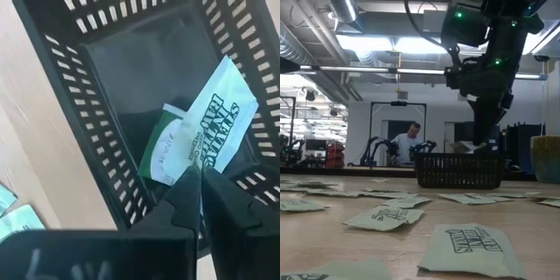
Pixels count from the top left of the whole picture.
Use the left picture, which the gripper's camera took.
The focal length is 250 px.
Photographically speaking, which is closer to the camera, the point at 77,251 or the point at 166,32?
the point at 77,251

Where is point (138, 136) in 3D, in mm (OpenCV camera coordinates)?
(-1, -2, 177)

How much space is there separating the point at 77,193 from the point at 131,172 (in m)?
0.043

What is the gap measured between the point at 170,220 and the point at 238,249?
18 mm

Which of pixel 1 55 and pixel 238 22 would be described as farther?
pixel 1 55

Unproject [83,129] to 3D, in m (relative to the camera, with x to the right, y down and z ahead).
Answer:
(-0.027, -0.005, 0.127)

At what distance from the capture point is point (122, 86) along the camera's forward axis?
17.5cm

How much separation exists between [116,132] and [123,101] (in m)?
0.022

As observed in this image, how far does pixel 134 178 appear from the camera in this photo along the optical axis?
0.549ft

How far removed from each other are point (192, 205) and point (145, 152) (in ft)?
0.346

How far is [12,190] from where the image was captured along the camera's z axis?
7.14 inches

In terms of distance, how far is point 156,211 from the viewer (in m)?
0.066

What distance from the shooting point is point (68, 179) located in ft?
0.592

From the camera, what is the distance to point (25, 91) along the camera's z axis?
0.581ft

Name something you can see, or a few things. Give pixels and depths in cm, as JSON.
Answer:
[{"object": "black bin", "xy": [276, 116], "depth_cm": 14.1}]

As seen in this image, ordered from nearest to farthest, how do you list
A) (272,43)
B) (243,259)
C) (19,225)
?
(243,259) → (272,43) → (19,225)

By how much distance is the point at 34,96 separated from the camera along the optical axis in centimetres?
17.7

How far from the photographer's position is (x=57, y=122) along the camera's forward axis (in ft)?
0.585
